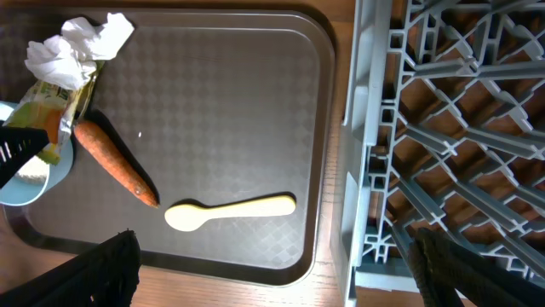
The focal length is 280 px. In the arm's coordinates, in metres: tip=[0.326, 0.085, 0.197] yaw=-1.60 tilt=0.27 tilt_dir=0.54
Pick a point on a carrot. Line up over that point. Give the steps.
Carrot: pixel (95, 141)
Spot straight below the gripper: (298, 146)
Error right in the image ≈ -0.222 m
Error up in the image ≈ 0.003 m
Image right, in the arm's axes = (cos(yaw), sin(yaw)) = (cos(-1.60), sin(-1.60)) = (-0.029, -1.000)
Image up, in the arm's axes = (-sin(yaw), cos(yaw)) = (1.000, -0.029)
Move = error right · image right + error up · image up = -0.222 · (-0.029, -1.000) + 0.003 · (1.000, -0.029) = (0.009, 0.222) m
Goal = tip + move = (0.326, 0.085) + (0.009, 0.222) = (0.335, 0.307) m
Length of the move = √(0.009² + 0.222²) = 0.222 m
Already lined up (within 0.02 m)? 0.222 ≥ 0.02, so no
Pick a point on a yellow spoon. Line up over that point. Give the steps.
Yellow spoon: pixel (186, 217)
Spot straight below the gripper: (298, 146)
Error right in the image ≈ -0.131 m
Error up in the image ≈ -0.090 m
Image right, in the arm's axes = (cos(yaw), sin(yaw)) = (cos(-1.60), sin(-1.60)) = (-0.029, -1.000)
Image up, in the arm's axes = (-sin(yaw), cos(yaw)) = (1.000, -0.029)
Move = error right · image right + error up · image up = -0.131 · (-0.029, -1.000) + (-0.090) · (1.000, -0.029) = (-0.086, 0.134) m
Goal = tip + move = (0.326, 0.085) + (-0.086, 0.134) = (0.240, 0.219) m
Length of the move = √((-0.086)² + 0.134²) = 0.159 m
Already lined up (within 0.02 m)? 0.159 ≥ 0.02, so no
